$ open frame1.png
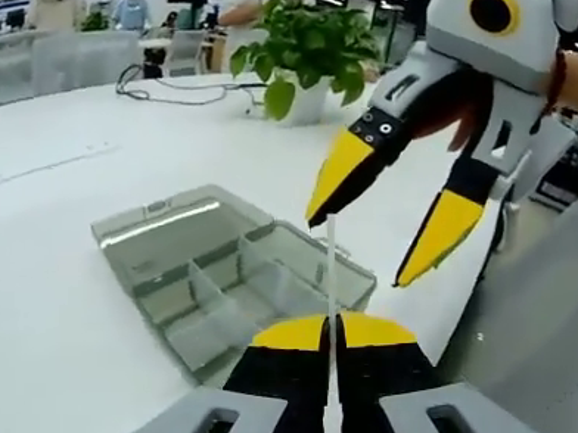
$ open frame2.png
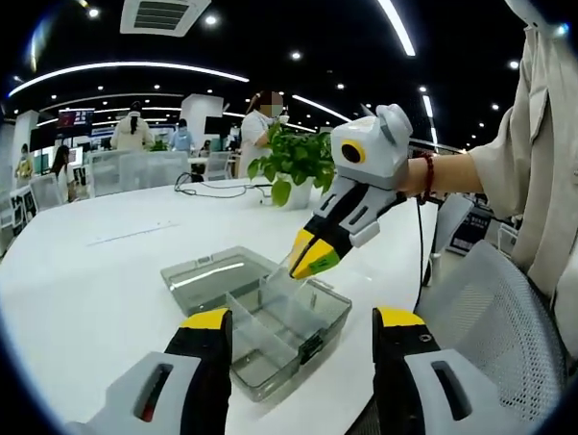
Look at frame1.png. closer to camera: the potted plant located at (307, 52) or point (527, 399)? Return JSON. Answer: {"value": "point (527, 399)"}
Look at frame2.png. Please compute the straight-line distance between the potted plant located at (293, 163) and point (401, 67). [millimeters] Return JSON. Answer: {"value_mm": 3910}
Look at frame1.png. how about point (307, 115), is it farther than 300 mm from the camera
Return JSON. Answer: {"value": true}
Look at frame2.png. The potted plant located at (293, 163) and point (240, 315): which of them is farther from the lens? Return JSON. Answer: {"value": "potted plant located at (293, 163)"}
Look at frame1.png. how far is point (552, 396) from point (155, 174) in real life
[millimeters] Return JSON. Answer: {"value_mm": 518}
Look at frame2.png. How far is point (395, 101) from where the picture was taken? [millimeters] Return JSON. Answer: {"value_mm": 3915}
